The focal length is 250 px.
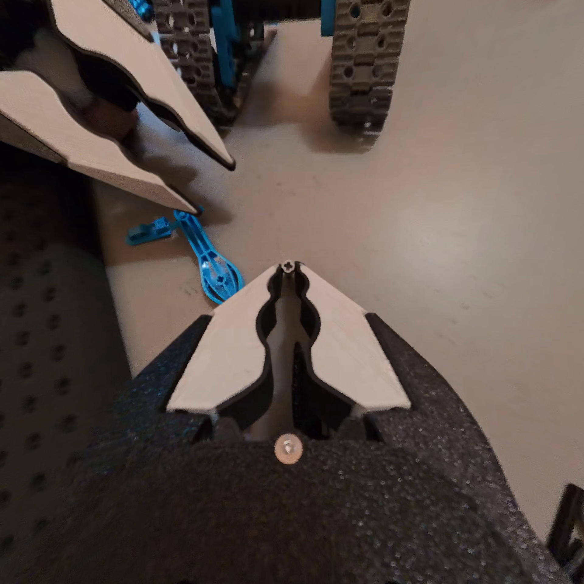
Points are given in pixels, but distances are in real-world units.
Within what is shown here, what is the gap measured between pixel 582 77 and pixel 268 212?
0.225m

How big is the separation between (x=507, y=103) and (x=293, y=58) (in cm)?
16.8

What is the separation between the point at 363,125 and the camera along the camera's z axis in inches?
7.15

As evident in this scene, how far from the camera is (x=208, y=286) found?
0.162 meters

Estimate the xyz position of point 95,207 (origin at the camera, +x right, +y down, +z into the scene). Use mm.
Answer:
(-165, -71, 205)

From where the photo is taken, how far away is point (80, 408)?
0.461 feet

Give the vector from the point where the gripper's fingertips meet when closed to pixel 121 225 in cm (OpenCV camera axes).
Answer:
(-13.5, -3.8, 4.3)

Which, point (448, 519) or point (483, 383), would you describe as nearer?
point (448, 519)

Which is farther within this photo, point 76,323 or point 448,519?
point 76,323

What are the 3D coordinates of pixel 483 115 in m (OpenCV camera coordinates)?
(0.130, -0.120, 0.167)

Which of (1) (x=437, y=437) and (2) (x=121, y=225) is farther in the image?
(2) (x=121, y=225)

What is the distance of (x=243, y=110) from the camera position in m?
0.206

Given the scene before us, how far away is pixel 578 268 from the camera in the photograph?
0.438ft

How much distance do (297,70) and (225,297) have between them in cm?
20.2

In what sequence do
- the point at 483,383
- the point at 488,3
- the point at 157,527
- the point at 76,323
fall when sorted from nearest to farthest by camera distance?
the point at 157,527
the point at 483,383
the point at 76,323
the point at 488,3

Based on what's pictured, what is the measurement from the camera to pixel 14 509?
13.1cm

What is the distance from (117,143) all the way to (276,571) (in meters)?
0.173

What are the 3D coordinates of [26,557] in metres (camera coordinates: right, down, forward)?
(-0.134, 0.134, 0.124)

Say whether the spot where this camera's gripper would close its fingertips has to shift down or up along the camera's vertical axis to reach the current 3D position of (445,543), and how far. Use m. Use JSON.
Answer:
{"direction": "down", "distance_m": 0.056}

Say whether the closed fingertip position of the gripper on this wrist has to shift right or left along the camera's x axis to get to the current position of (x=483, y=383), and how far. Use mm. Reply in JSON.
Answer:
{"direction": "right", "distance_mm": 101}

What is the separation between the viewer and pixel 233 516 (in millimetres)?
42

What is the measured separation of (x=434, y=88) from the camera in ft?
0.587

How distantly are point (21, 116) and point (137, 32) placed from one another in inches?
2.70

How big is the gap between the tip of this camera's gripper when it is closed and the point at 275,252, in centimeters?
2.2

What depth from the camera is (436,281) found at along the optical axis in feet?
0.475

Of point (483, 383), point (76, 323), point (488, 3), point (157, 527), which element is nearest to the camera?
point (157, 527)

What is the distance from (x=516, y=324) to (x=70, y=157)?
0.810 ft
